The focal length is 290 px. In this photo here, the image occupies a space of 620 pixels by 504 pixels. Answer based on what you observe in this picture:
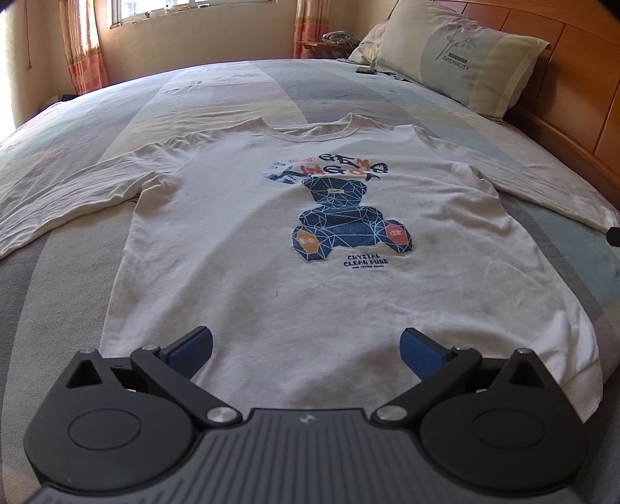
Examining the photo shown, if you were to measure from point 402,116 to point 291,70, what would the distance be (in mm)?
587

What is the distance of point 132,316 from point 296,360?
11.9 cm

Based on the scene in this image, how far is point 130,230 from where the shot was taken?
231mm

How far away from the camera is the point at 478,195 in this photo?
29.9 cm

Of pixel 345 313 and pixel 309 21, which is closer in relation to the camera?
pixel 345 313

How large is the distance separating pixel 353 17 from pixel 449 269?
2.701 metres

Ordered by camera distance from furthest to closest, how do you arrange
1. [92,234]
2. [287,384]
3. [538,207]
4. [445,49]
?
1. [445,49]
2. [538,207]
3. [92,234]
4. [287,384]

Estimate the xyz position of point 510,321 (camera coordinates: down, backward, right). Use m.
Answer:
(0.049, -0.189, 0.165)

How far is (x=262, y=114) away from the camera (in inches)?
18.52

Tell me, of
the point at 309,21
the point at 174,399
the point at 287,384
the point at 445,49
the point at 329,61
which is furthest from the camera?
the point at 309,21

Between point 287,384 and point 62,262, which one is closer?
point 287,384

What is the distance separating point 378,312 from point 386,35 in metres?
1.229

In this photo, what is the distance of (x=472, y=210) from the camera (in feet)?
0.945

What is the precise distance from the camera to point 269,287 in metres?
0.202

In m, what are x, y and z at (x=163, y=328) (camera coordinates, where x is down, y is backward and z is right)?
(0.044, -0.170, -0.094)

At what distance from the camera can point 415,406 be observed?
60mm

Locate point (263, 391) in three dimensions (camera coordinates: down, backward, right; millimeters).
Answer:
(73, -150, -24)

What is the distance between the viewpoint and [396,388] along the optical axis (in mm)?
155

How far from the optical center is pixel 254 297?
0.196 meters

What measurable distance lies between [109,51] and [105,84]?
32.9 cm

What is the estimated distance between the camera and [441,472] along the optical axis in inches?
1.58

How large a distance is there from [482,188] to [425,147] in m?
0.123

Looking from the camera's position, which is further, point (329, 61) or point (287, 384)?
point (329, 61)
